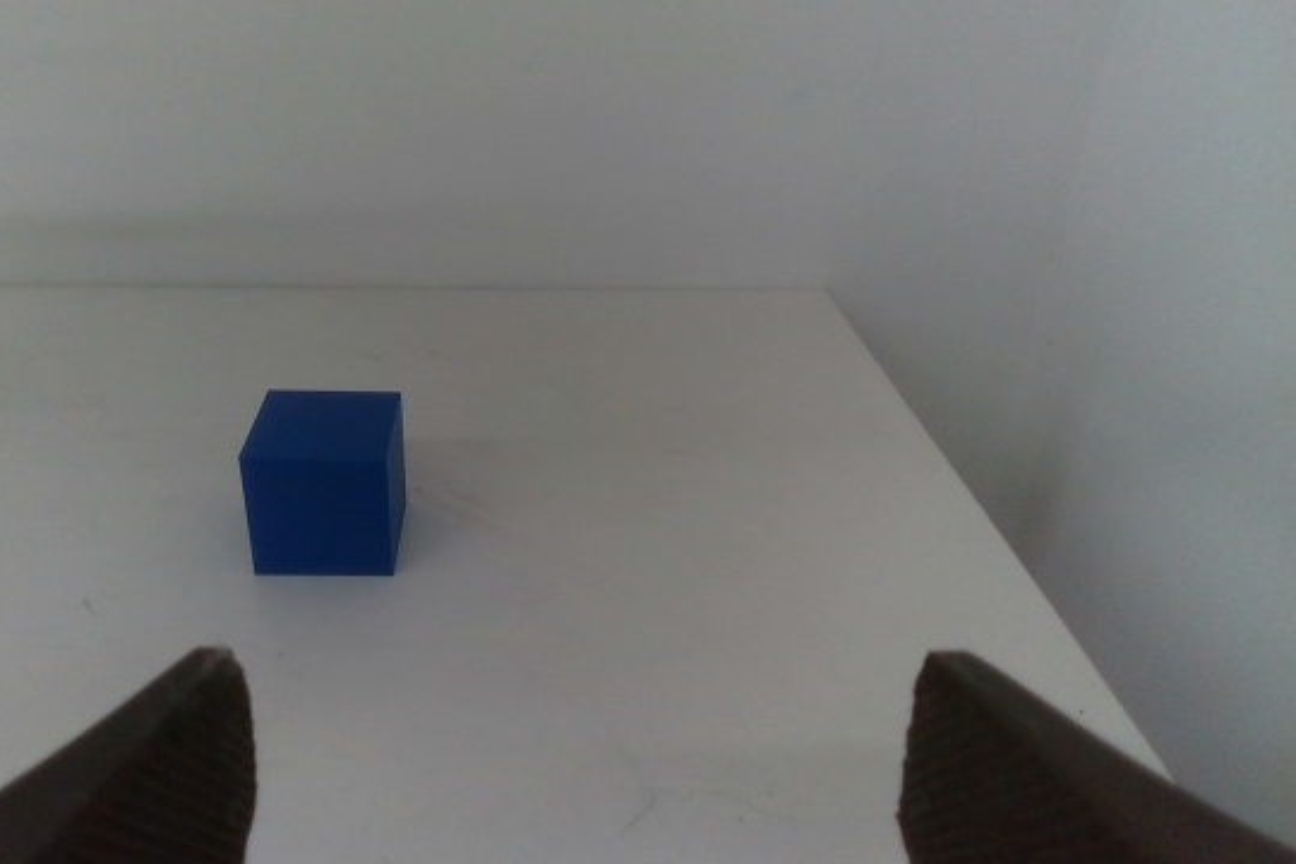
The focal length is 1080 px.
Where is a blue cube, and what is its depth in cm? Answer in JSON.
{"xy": [327, 483], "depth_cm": 38.5}
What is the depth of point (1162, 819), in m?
0.082
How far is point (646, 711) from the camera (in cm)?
34.9
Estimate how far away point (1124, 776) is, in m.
0.089
